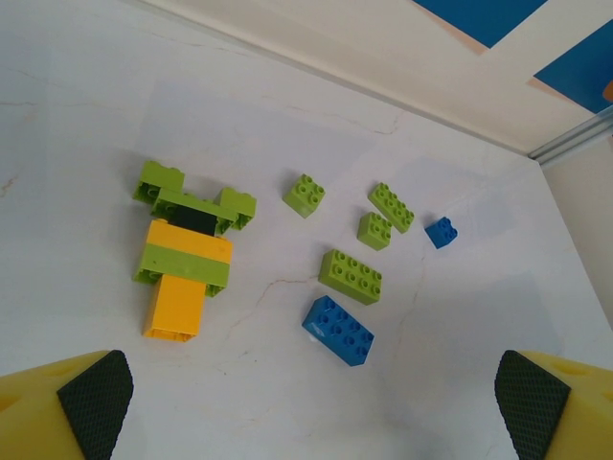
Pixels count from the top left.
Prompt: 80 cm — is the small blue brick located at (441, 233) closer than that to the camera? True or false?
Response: true

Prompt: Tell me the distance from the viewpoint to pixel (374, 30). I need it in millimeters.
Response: around 497 mm

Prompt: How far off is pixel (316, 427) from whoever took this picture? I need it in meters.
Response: around 0.310 m

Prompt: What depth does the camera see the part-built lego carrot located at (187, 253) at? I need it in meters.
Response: around 0.276 m

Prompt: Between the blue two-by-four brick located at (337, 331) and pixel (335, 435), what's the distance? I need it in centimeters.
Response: around 8.6 cm

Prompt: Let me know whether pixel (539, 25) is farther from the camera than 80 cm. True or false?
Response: false

